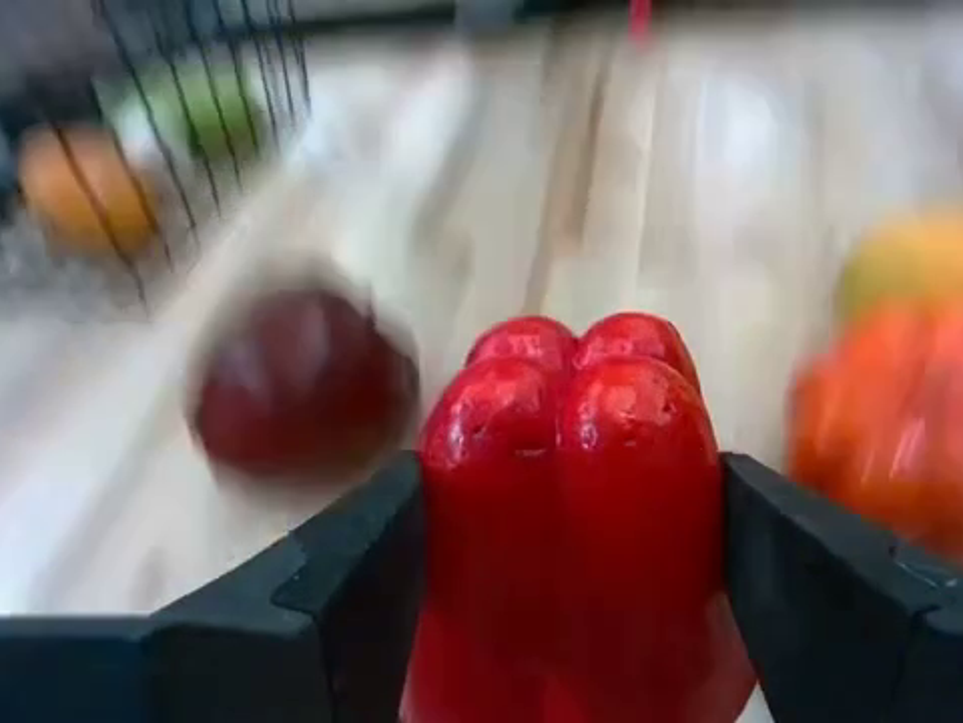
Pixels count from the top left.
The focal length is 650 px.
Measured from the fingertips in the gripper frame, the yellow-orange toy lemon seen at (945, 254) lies 13.9 cm right, 1.6 cm up and 12.7 cm forward.
